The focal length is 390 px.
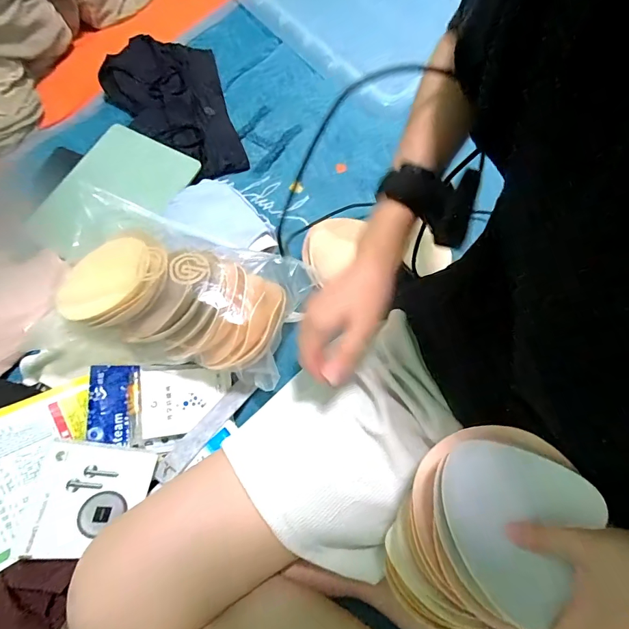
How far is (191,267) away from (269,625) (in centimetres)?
34.6

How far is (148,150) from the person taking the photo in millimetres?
627

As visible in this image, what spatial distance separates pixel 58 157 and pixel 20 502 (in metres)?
0.52

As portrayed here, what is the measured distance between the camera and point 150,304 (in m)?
0.45

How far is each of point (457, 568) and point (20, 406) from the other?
0.44m

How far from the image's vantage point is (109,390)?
0.45 metres

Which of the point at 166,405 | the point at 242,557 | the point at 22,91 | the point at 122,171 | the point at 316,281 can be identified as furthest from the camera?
the point at 22,91

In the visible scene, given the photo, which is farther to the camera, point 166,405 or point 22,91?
point 22,91

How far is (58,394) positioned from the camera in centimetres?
42.3

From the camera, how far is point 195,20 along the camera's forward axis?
2.680 feet

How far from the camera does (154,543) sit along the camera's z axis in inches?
13.60

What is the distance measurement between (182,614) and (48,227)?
542mm

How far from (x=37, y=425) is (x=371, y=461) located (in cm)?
34.8

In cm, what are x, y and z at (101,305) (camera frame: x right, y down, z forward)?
(-23.2, -1.0, 42.5)

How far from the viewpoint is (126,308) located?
0.43 meters

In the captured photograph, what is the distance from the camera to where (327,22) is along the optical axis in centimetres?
78.1

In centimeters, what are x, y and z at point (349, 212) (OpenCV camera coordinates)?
(5.2, -15.1, 58.0)

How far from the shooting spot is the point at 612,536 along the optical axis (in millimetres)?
269

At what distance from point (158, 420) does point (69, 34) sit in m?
0.75

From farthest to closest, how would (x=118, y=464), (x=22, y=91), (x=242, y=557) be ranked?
(x=22, y=91)
(x=118, y=464)
(x=242, y=557)

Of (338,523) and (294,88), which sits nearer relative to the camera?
(338,523)

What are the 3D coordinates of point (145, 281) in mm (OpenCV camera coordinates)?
(-189, -37, 435)

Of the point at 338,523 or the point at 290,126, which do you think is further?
the point at 290,126
